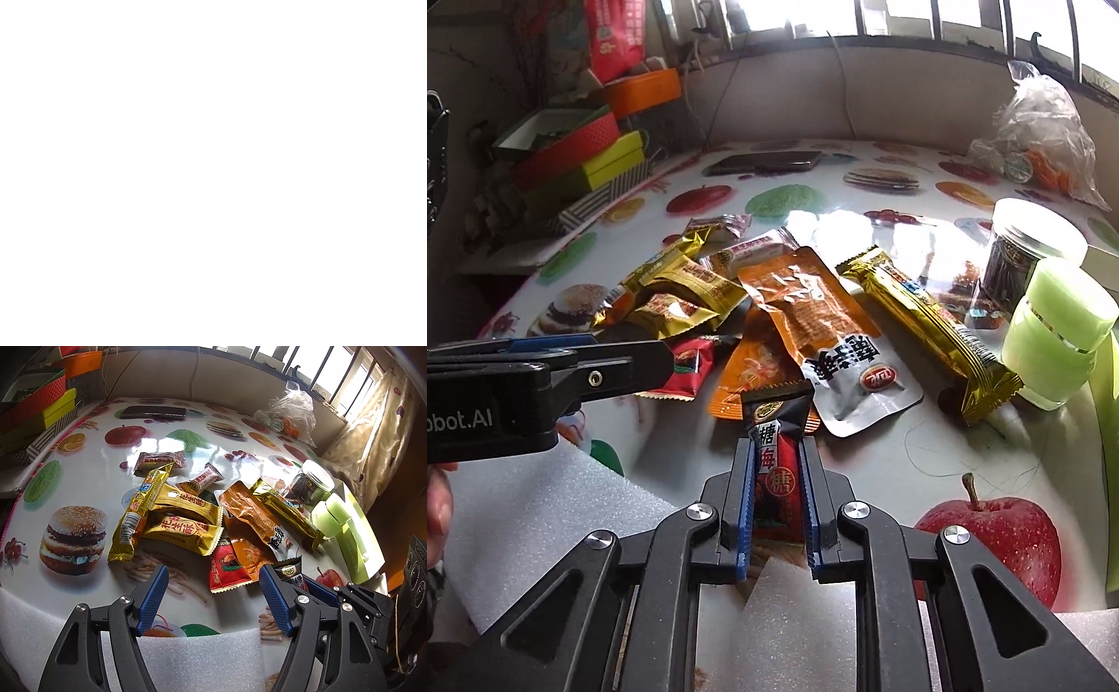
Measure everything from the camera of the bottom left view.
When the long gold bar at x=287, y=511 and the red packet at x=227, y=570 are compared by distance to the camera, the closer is the red packet.
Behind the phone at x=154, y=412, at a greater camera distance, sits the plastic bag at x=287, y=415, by 104mm.
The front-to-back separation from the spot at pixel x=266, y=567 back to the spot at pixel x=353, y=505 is 196mm.
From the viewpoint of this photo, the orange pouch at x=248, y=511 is 189mm away.
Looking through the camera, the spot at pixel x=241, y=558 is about 165mm away.
